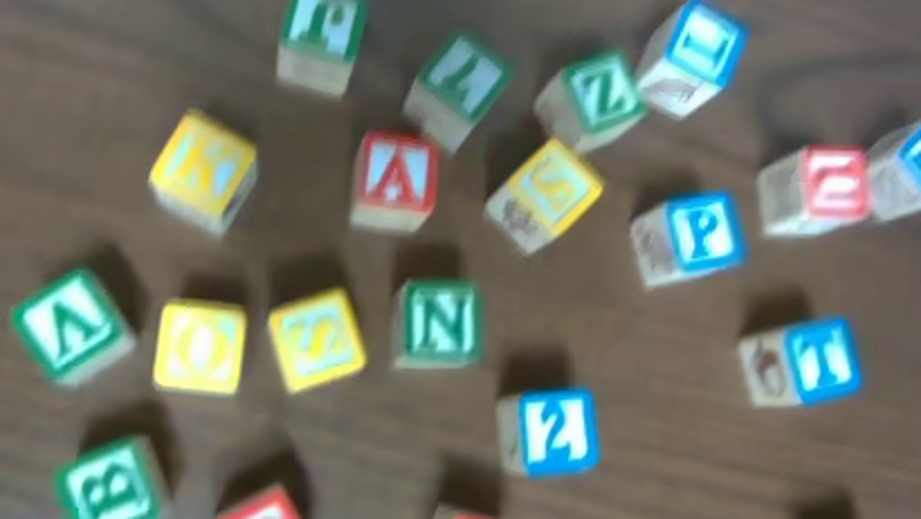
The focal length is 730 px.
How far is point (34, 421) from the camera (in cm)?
28.2
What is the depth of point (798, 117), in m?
0.346
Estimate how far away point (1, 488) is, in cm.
27.8
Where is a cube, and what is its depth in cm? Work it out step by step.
Position in the image: (396, 176)
Opposite edges: (390, 229), (400, 135)
Size in pixels = √((400 - 390)² + (229 - 135)²) = 95 px
Real size ≈ 3.7 cm
Distance from the camera = focal length · real size / size in pixels = 730 · 3.7 / 95 = 28.4 cm
